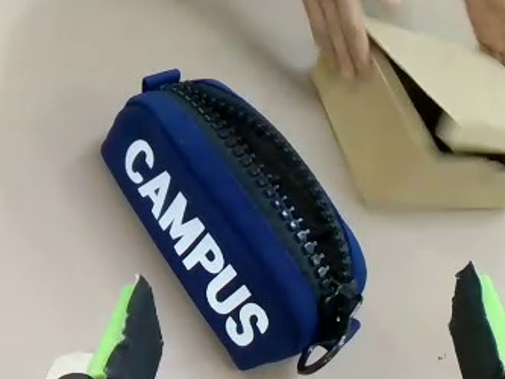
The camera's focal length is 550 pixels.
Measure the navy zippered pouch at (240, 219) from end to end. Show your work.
True span: about 22.4 cm
Opposite edges: (146, 77), (331, 355)
Span in the image = sqrt((331 - 146)^2 + (355 - 77)^2) = 334 px
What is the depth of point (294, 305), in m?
0.31
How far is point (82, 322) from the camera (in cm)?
31.7
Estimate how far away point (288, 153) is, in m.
0.35
